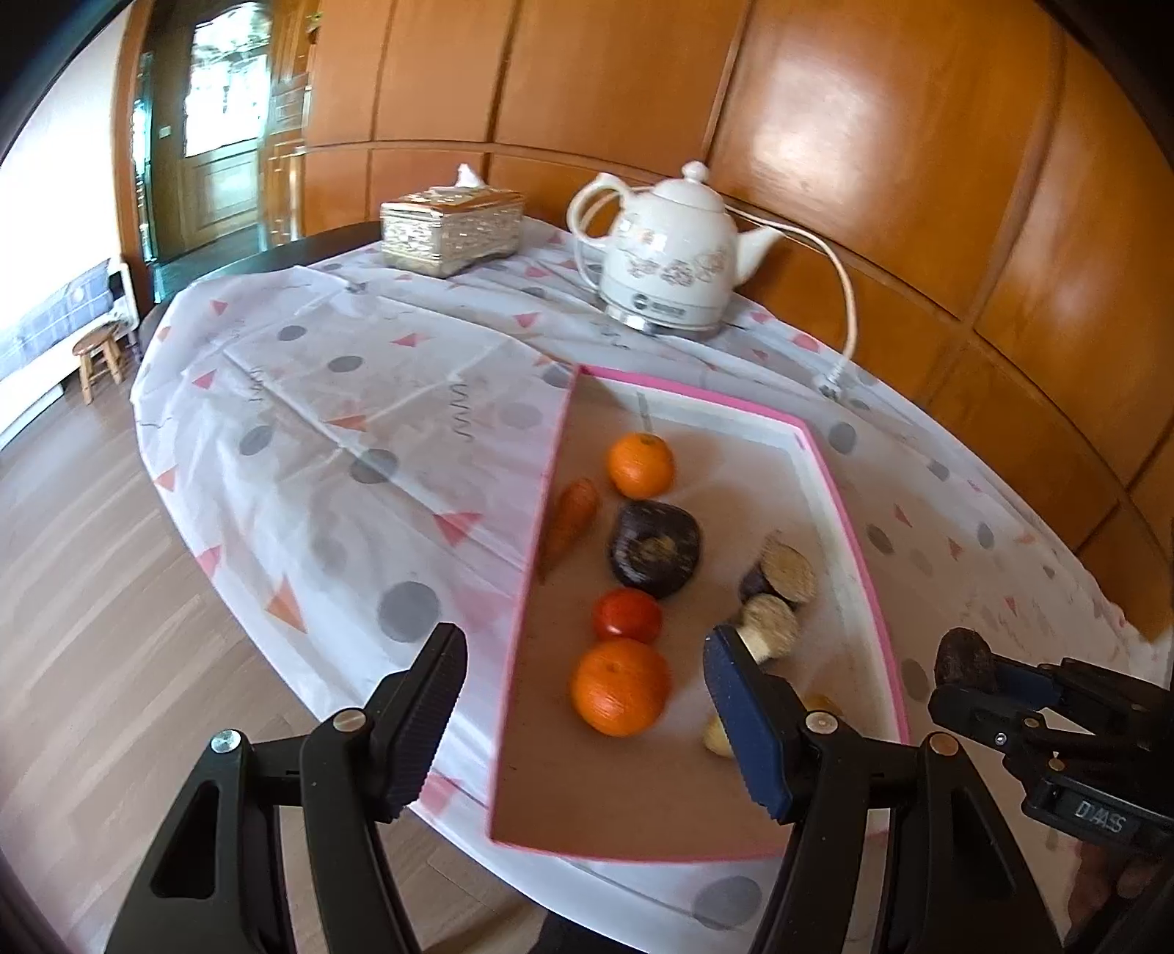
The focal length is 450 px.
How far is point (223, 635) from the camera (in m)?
0.620
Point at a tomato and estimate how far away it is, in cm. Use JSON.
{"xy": [628, 615], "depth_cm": 18.8}
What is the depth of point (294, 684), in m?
0.188
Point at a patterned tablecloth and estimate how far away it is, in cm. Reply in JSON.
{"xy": [353, 412], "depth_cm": 28.3}
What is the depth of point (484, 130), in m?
0.546
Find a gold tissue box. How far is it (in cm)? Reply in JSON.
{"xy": [452, 228], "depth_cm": 44.7}
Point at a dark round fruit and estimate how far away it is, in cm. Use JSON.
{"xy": [654, 547], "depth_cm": 21.3}
